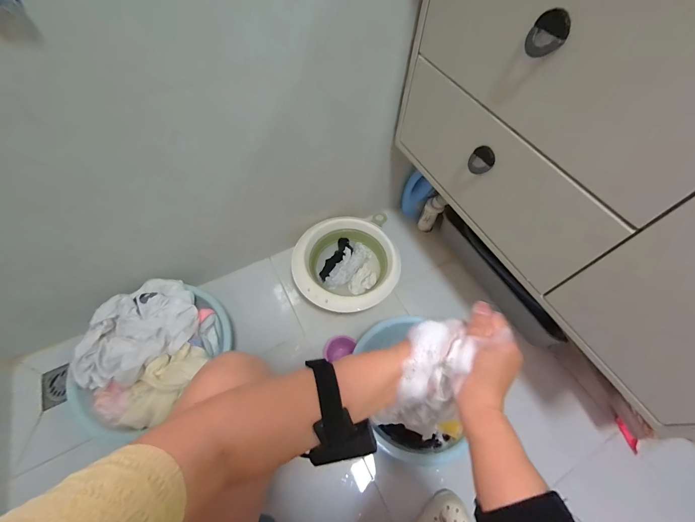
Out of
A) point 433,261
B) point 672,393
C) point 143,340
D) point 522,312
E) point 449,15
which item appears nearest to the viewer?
point 672,393

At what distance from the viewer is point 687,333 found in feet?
1.193

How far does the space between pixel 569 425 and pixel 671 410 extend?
41.8 cm

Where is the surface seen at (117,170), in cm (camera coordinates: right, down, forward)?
(-35.3, -13.9, 45.5)

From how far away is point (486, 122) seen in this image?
0.522 metres

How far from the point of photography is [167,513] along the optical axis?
0.196 m

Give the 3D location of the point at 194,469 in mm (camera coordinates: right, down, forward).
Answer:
(-120, 164, 233)

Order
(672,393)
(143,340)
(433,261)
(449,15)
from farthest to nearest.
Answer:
1. (433,261)
2. (143,340)
3. (449,15)
4. (672,393)

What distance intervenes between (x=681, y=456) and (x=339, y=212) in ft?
3.431

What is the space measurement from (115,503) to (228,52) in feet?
1.916

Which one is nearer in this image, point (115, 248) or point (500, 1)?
point (500, 1)

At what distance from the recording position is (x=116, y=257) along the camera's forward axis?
56.5cm

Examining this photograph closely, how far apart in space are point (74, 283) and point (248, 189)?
39.3 centimetres

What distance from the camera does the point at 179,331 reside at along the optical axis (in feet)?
2.148

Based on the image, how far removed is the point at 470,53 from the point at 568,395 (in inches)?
32.97

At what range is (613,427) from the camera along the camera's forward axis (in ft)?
2.345

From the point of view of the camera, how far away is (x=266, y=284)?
97.2cm

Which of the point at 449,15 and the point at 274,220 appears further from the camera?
the point at 274,220

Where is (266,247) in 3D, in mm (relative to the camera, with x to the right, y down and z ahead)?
(-257, -43, 945)

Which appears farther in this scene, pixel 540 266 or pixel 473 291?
pixel 473 291

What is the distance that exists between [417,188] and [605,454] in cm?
83.6

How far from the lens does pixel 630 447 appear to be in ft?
2.307

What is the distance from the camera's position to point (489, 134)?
1.724ft
